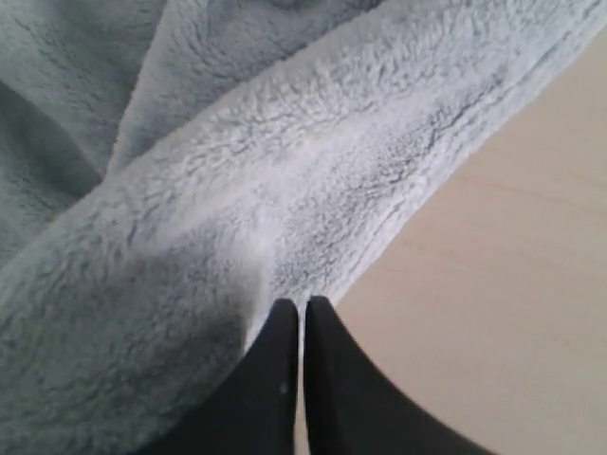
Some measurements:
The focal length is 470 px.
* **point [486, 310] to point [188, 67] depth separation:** 30 mm
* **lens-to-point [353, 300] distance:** 167 mm
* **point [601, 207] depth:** 150 mm
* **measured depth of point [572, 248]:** 153 mm
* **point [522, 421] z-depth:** 167 mm
